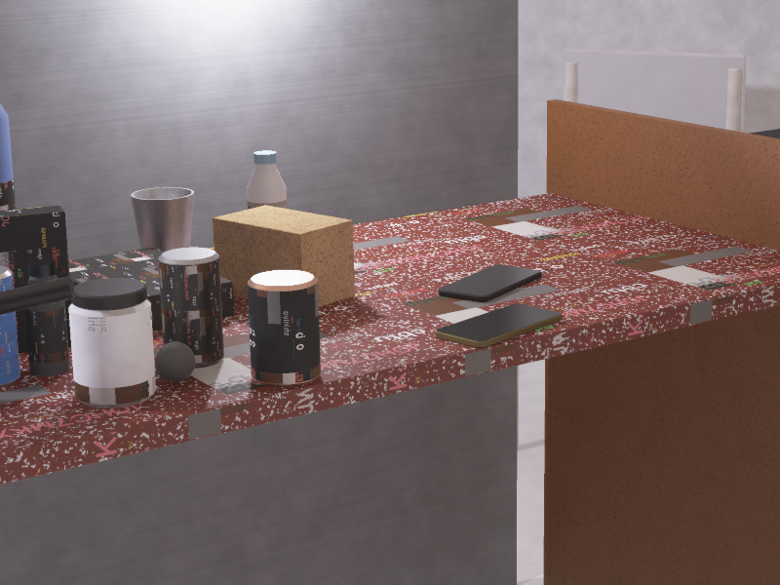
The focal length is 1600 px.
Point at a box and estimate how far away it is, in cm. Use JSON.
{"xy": [287, 249], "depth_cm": 195.1}
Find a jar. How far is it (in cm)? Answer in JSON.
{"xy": [112, 342], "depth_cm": 160.4}
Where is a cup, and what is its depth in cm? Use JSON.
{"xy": [163, 216], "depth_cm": 213.1}
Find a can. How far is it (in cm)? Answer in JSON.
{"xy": [284, 328], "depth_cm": 166.1}
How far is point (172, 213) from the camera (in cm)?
213.2
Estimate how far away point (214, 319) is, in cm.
174.6
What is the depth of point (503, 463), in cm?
284.0
